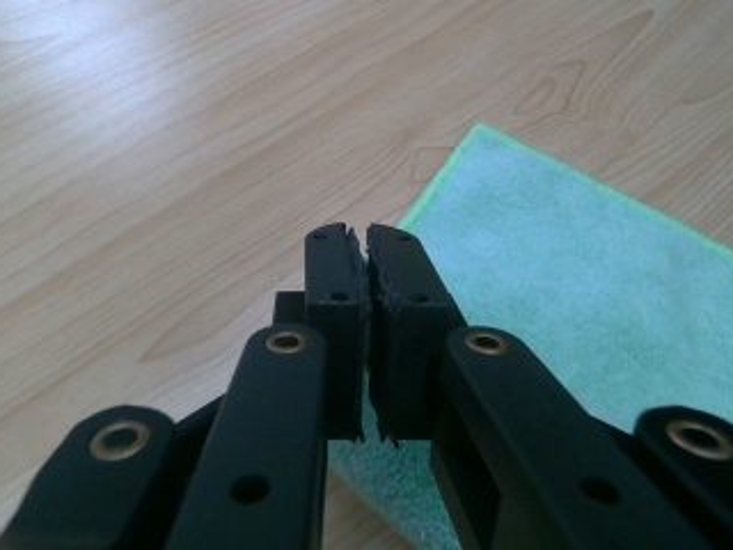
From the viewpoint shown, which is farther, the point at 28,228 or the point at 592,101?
the point at 592,101

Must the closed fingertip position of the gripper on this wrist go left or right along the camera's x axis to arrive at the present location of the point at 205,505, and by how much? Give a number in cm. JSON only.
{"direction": "left", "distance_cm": 1.7}

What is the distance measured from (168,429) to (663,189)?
0.235 meters

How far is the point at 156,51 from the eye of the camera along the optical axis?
0.230m

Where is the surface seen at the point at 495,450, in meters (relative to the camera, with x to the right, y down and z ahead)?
(0.016, 0.022, 0.063)

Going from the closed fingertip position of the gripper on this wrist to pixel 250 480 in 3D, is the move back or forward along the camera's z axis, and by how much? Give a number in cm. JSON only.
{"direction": "back", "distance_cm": 5.9}

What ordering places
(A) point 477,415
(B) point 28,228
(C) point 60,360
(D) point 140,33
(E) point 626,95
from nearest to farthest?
(A) point 477,415
(C) point 60,360
(B) point 28,228
(D) point 140,33
(E) point 626,95

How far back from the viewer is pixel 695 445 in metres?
0.064

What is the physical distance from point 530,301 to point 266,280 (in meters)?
0.098

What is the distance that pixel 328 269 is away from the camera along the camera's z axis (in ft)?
0.320

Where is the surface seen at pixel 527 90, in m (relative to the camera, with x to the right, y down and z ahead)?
(0.078, -0.090, 0.250)

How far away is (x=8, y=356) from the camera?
0.152 metres

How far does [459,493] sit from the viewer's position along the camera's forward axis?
7.6cm

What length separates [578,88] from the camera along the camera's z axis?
0.839 feet

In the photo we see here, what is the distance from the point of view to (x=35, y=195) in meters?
0.182

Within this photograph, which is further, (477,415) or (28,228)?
(28,228)

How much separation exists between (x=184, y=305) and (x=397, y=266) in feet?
0.328

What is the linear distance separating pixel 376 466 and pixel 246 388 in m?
0.091

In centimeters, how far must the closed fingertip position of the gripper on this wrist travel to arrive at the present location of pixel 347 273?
1.7

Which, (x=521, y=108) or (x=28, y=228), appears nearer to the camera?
(x=28, y=228)

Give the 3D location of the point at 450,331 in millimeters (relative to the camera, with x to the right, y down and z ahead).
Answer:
(14, 10, 87)

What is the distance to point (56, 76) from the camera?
8.39 inches

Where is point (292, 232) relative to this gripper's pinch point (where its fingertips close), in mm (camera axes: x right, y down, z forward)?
(-30, -18, 79)

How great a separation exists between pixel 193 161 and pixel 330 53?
93 millimetres

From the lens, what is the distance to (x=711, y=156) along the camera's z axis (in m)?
0.243

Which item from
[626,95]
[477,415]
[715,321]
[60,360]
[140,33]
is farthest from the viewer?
[626,95]

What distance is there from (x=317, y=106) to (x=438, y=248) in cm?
8.8
